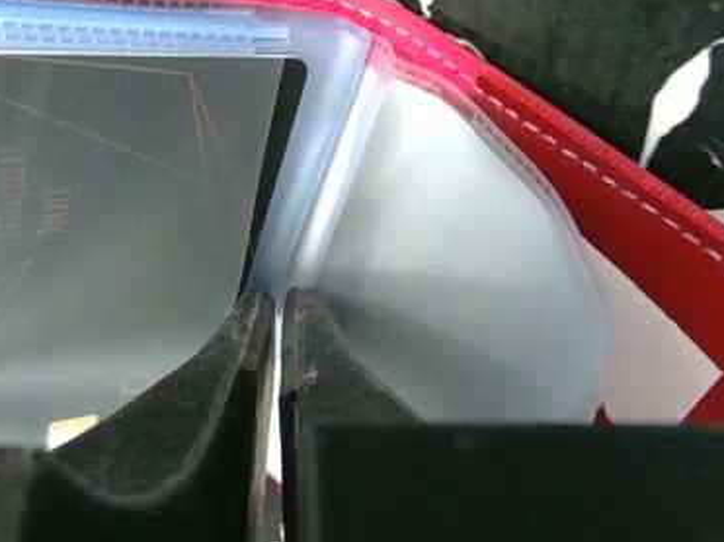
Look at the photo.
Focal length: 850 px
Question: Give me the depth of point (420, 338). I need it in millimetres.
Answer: ~130 mm

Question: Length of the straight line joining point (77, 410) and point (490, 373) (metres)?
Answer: ~0.068 m

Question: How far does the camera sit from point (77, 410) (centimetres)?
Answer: ~14.0 cm

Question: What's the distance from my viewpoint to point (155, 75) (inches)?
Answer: ~4.2 in

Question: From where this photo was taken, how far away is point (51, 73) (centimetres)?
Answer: ~9.9 cm

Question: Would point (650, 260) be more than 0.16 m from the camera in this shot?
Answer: No

